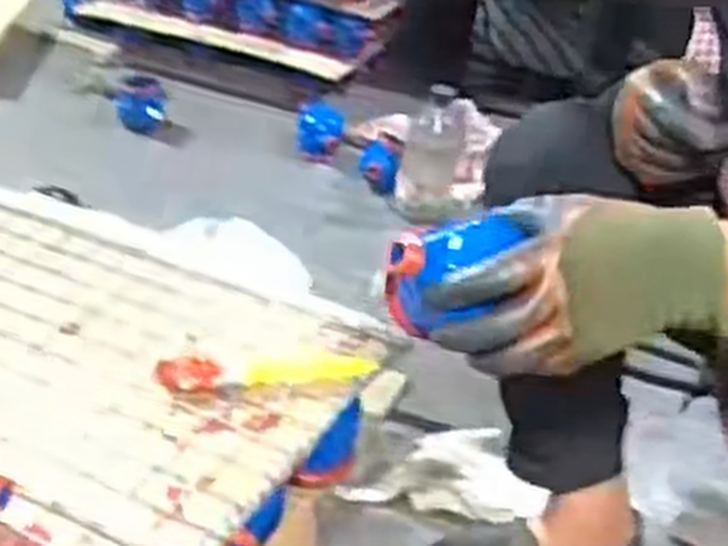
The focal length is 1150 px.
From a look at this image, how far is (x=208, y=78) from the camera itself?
7.249ft

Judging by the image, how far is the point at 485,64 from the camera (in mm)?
2369

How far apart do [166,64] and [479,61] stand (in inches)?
25.22

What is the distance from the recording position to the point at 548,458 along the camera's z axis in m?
1.155

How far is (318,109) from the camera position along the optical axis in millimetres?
2117

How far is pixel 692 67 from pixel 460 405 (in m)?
0.569

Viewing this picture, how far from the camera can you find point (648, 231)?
720mm

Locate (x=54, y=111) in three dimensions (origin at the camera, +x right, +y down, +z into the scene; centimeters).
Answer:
(-58.3, -30.5, 213.6)

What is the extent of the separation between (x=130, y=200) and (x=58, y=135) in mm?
213

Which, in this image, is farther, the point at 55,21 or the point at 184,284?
the point at 55,21

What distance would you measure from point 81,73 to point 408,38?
0.683 meters

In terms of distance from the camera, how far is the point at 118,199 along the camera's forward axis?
6.688ft

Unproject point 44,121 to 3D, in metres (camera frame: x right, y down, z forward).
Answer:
(-0.601, -0.285, 2.130)

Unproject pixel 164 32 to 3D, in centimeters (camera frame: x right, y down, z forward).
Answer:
(-41.1, -49.7, 234.8)

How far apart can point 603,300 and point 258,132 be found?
1441 mm

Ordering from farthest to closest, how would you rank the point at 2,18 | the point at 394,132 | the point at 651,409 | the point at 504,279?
the point at 2,18, the point at 394,132, the point at 651,409, the point at 504,279

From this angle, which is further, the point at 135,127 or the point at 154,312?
the point at 135,127

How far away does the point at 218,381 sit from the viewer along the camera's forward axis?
92.5 centimetres

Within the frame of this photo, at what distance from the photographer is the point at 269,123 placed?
210.9 centimetres

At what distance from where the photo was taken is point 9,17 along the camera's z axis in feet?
7.229

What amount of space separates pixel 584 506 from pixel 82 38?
63.50 inches

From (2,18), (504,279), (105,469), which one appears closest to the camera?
(504,279)
